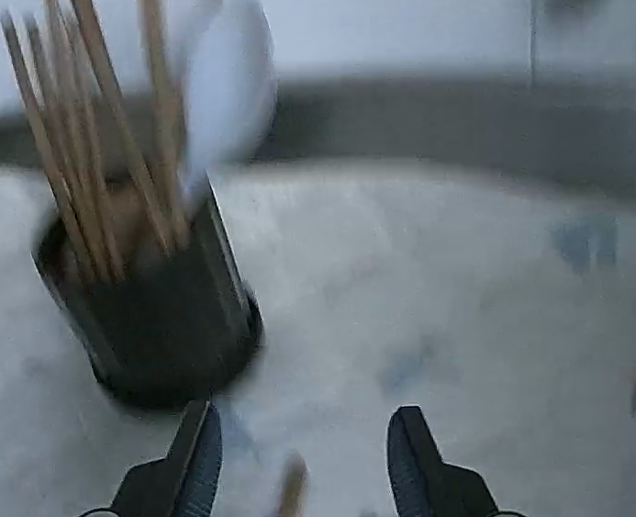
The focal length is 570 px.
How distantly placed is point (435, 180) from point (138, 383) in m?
0.23

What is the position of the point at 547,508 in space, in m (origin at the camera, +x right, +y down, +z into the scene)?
(0.114, 0.123, 0.243)

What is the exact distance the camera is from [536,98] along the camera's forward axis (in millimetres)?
319

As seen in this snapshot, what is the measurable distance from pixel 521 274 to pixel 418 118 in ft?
0.39

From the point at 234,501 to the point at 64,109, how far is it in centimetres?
23.8

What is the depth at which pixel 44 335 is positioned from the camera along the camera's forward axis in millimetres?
374

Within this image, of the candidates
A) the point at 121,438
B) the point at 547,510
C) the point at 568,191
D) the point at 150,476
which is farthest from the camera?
the point at 568,191

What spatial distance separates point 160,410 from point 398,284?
17.0 centimetres

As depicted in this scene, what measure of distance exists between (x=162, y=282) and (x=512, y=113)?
23.0 centimetres

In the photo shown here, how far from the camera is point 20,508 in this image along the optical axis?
0.898ft

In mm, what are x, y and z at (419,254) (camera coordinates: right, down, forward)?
(68, -2, 371)

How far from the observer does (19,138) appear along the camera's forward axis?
16.39 inches

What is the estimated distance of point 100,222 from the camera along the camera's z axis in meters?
0.31

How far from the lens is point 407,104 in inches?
13.45

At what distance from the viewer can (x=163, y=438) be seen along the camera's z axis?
0.30m

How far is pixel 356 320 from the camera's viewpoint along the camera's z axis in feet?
1.14

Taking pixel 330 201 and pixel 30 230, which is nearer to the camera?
pixel 330 201

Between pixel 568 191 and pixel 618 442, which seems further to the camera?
pixel 568 191

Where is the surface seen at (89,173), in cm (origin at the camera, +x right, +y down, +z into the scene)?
(-13.1, -5.0, 30.3)

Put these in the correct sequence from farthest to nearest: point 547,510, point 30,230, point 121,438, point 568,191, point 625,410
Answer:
point 30,230 → point 568,191 → point 121,438 → point 625,410 → point 547,510

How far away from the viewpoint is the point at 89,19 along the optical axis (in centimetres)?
16.9

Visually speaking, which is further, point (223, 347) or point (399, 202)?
point (399, 202)

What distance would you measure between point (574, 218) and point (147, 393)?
0.28 metres
